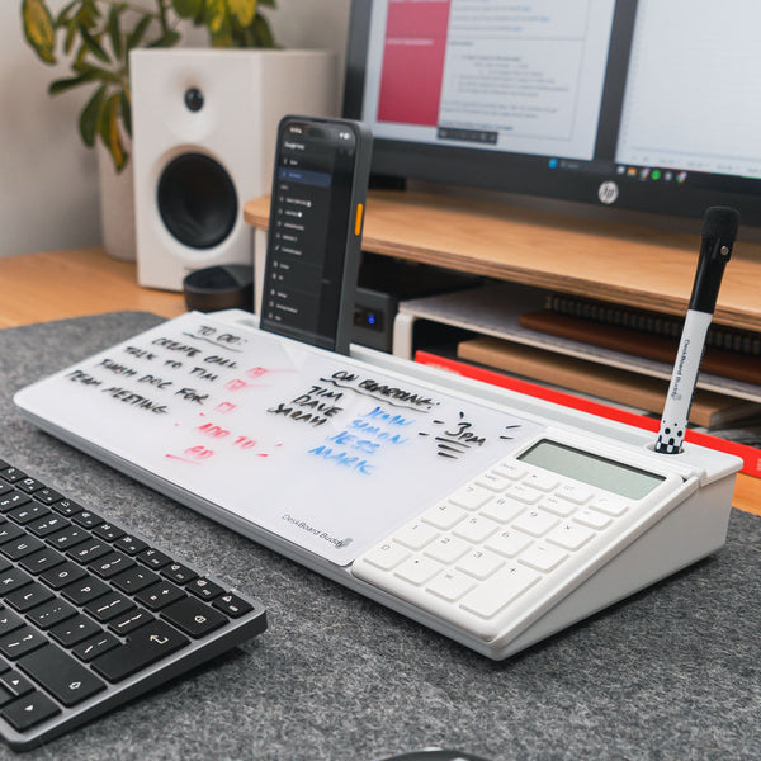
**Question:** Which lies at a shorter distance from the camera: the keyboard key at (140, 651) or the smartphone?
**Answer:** keyboard key

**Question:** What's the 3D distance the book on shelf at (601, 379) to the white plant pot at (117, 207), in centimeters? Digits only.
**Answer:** 72.0

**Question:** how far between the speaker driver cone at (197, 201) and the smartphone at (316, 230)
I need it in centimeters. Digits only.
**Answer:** 52.9

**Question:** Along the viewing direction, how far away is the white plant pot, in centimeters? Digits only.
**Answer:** 149.6

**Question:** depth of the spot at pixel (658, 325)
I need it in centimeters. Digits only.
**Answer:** 94.1

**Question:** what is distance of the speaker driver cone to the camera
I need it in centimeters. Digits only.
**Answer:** 136.1

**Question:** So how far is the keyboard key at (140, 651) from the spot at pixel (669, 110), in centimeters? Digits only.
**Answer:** 59.7

